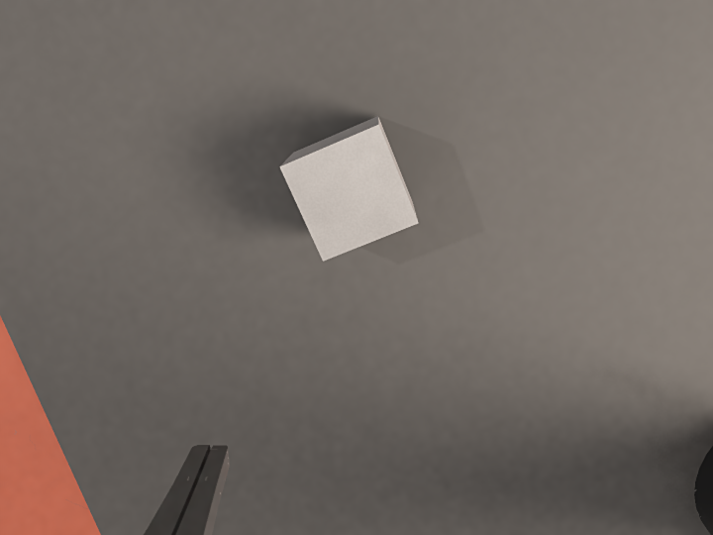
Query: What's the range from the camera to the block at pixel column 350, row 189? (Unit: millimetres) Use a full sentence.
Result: The estimated depth of the block at pixel column 350, row 189 from the camera is 215 millimetres.
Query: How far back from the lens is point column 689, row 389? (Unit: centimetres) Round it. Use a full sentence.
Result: Seen from the camera, point column 689, row 389 lies at a depth of 28 centimetres.
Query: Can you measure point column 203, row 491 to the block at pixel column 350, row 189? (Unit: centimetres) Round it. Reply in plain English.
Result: Straight-line distance, point column 203, row 491 to the block at pixel column 350, row 189: 13 centimetres.
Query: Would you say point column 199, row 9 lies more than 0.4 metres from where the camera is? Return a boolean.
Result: False
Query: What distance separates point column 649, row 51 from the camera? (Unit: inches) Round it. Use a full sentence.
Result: The camera sees point column 649, row 51 at a depth of 9 inches.
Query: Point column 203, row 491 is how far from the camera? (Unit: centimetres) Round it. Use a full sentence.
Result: Point column 203, row 491 lies at roughly 10 centimetres from the camera.
